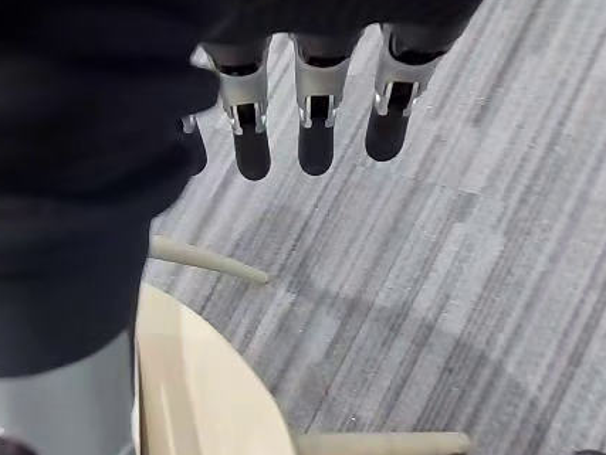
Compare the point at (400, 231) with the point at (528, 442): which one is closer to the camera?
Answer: the point at (528, 442)
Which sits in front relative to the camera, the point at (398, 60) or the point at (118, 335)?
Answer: the point at (118, 335)
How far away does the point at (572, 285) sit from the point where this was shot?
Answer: 0.629 meters
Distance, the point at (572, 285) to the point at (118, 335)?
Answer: 0.679 meters
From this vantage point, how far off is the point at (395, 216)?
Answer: 0.749 meters
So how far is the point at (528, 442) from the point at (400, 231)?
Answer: 0.327 meters
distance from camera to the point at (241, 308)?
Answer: 0.776 meters
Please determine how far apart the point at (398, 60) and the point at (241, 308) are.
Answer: 0.681 meters
